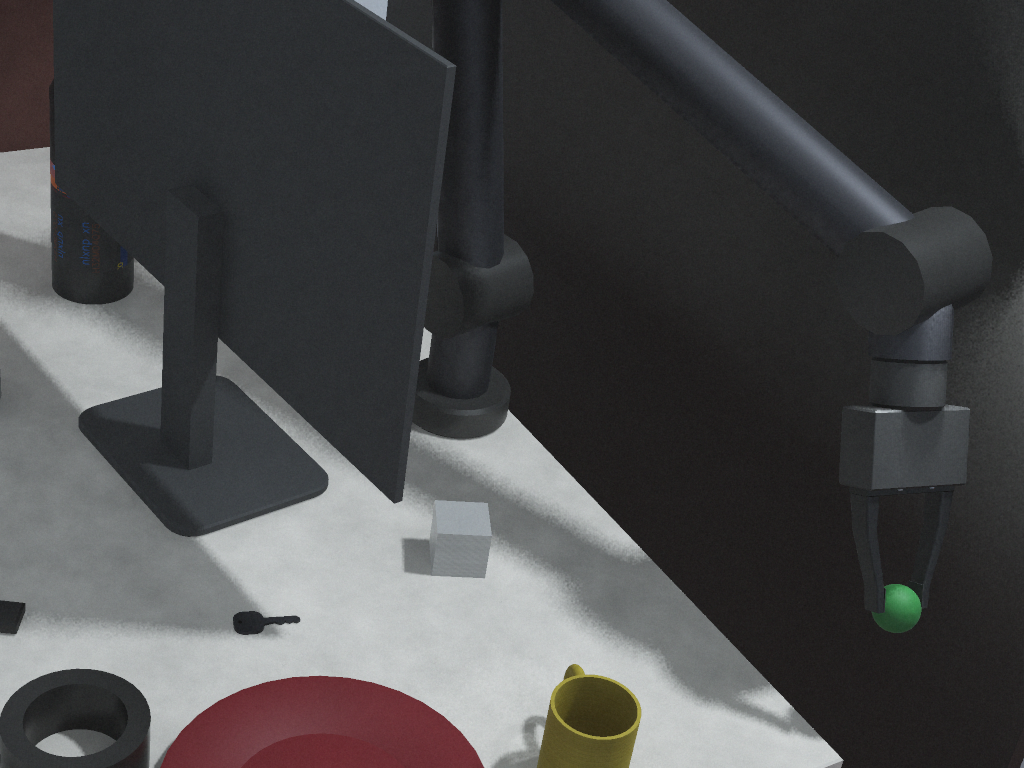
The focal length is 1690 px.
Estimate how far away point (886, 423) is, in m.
1.325
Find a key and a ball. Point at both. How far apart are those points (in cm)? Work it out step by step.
Key: pixel (257, 622), depth ≈ 143.8 cm
Ball: pixel (899, 609), depth ≈ 135.6 cm
Offset across the image ≈ 52.9 cm
Depth offset = 143.8 − 135.6 = 8.2 cm
Distance = √(offset across the image² + depth offset²) = √(52.9² + 8.2²) = 53.5 cm
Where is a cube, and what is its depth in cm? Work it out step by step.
Position in the image: (460, 539)
Opposite edges: (458, 576), (462, 502)
Apparent span = √((462 − 458)² + (576 − 502)²) = 74 px
Actual span ≈ 6.7 cm
Distance from the camera = focal length × actual span / apparent span = 1690 × 6.7 / 74 = 153.0 cm
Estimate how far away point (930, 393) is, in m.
1.332
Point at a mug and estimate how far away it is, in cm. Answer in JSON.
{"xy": [592, 716], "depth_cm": 134.7}
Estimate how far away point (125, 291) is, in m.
1.851
